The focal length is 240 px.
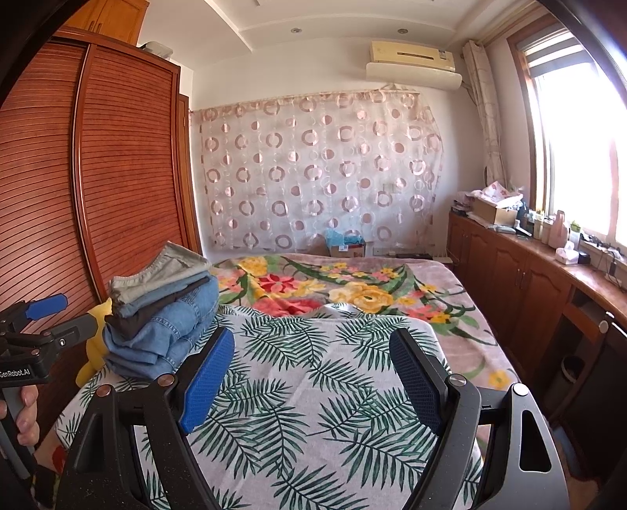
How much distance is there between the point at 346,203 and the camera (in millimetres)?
2035

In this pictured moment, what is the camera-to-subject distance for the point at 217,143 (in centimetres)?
194.8

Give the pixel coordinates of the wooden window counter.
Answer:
(537, 246)

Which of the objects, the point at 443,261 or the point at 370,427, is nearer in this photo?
the point at 370,427

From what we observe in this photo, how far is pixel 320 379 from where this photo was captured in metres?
0.35

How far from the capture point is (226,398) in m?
0.31

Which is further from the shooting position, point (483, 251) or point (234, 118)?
point (234, 118)

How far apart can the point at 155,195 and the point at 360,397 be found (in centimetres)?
125.7

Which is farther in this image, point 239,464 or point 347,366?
point 347,366

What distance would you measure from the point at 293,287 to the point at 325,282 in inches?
6.65

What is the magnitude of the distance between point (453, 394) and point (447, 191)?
2.25 m

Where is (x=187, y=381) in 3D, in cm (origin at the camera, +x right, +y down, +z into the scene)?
(-4.5, 4.1, 7.3)

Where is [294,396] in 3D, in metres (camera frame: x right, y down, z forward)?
(-0.025, 0.184, 0.320)

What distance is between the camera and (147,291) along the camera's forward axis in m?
0.36

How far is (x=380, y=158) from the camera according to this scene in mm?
1841

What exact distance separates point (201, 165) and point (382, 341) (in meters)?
2.31

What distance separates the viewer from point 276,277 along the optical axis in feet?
4.37

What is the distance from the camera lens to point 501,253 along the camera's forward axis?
1.19m
